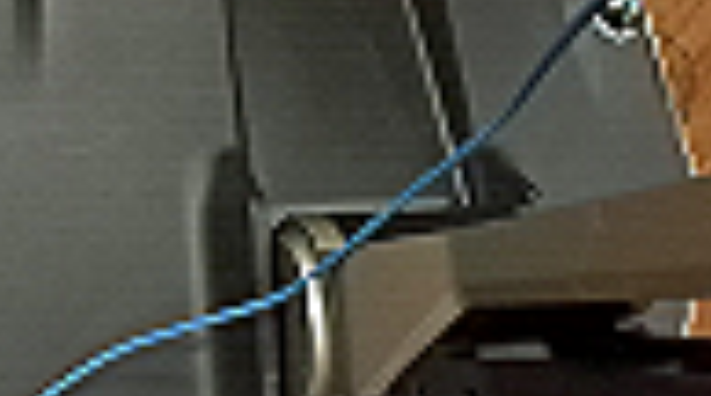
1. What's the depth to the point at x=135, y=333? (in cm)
38.9 centimeters
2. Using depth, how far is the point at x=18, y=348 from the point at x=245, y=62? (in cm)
25.9 centimeters
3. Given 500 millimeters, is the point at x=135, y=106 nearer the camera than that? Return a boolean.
True
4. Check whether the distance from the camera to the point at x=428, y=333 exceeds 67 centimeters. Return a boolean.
False
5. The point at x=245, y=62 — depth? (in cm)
51.1 centimeters
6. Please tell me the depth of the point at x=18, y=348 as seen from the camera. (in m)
0.369 meters
